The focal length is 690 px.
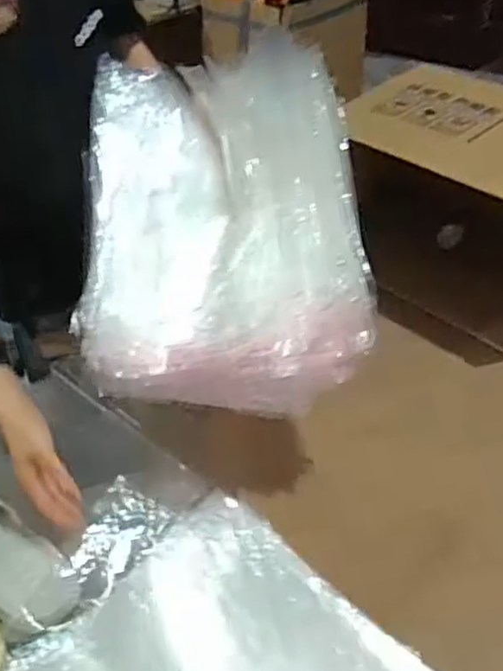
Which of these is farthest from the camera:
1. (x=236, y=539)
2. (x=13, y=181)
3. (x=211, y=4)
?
(x=211, y=4)

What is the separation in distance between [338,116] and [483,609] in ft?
2.27

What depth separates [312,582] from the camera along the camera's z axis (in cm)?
68.7

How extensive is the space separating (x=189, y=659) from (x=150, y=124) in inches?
23.42

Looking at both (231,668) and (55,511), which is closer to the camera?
(231,668)

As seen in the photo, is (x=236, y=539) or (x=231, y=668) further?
(x=236, y=539)

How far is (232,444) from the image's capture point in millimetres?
916

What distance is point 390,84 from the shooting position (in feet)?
3.69

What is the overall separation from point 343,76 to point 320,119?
4.564 ft

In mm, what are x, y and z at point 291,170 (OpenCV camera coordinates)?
(43, -178, 747)

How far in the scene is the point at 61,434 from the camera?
932 millimetres

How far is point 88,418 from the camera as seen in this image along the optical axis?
94.0 cm

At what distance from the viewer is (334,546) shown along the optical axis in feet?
3.56

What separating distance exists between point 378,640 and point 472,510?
395mm

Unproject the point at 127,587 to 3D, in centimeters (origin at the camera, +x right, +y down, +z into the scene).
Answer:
(-12.9, 26.2, 70.9)

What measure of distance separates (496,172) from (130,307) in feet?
1.75

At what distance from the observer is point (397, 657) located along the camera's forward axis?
64.8 cm

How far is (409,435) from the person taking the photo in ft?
3.46

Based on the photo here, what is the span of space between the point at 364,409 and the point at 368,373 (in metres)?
0.06

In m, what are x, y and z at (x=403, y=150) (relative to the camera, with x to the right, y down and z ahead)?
(0.217, -0.265, 0.993)

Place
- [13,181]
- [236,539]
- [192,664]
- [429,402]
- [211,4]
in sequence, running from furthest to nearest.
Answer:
[211,4]
[429,402]
[13,181]
[236,539]
[192,664]

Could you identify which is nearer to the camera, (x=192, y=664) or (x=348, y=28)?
(x=192, y=664)

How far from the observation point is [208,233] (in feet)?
2.73
